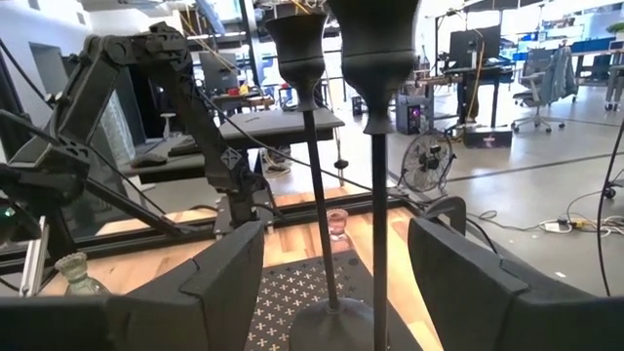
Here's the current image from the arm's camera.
the spot at (x=101, y=217) distance from viewpoint = 202.1 cm
the spot at (x=239, y=322) distance from viewpoint = 7.9 cm
the spot at (x=177, y=54) distance from viewpoint = 47.9 cm
the spot at (x=488, y=210) distance from viewpoint = 257.5 cm
the spot at (x=316, y=284) distance from viewpoint = 28.2 cm
